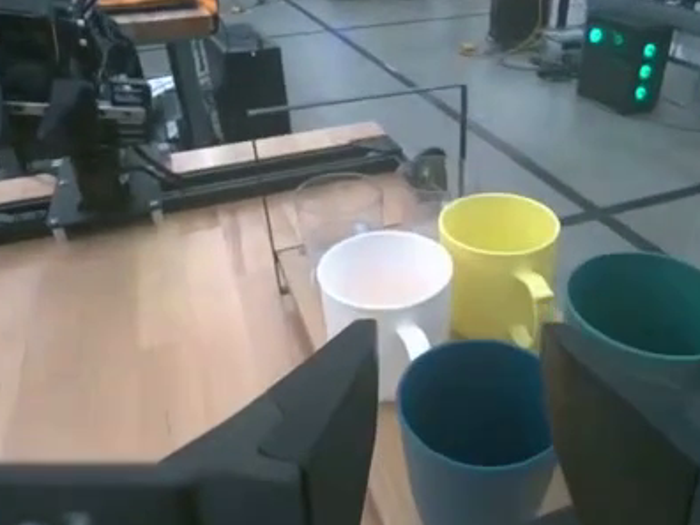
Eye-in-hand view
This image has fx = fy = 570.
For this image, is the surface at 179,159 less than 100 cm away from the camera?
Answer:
Yes
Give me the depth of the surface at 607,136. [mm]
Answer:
Looks like 2901 mm.
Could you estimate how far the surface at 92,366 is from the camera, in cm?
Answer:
The surface at 92,366 sits about 50.9 cm away.
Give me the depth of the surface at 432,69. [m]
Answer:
About 3.839 m from the camera.
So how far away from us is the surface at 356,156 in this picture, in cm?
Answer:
Maybe 79.4 cm.
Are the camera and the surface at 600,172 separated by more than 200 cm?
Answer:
Yes
